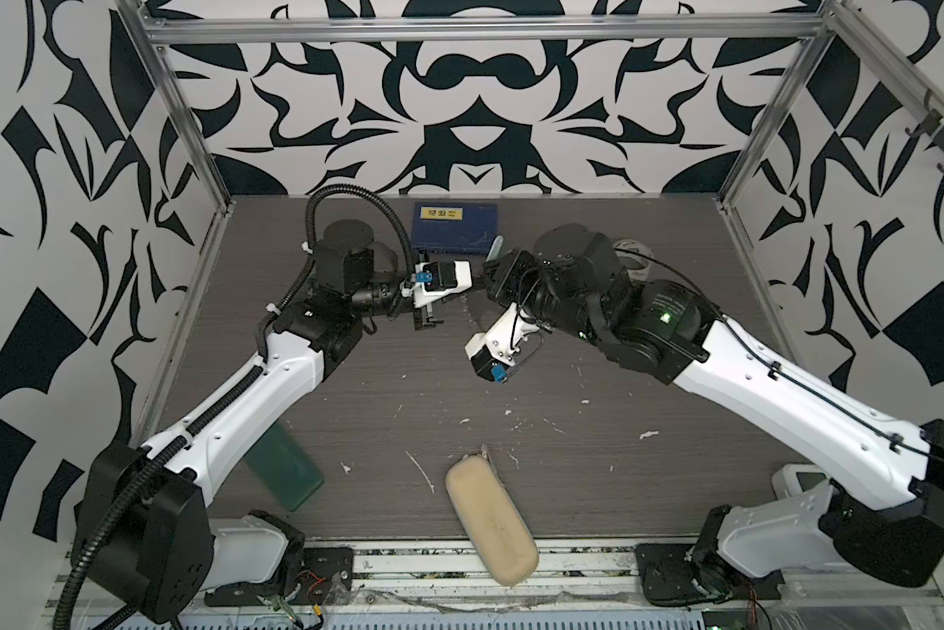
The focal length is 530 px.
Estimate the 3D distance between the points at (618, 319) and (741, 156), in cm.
88.4
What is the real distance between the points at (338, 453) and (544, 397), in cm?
35.9
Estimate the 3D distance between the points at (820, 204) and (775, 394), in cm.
70.6
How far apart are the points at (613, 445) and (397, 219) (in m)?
0.568
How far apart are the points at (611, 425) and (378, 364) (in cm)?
42.9
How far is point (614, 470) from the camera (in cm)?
85.1
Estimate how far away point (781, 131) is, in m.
1.097
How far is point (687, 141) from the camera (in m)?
1.152
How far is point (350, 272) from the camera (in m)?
0.599
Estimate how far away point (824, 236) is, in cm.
95.6
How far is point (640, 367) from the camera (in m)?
0.472
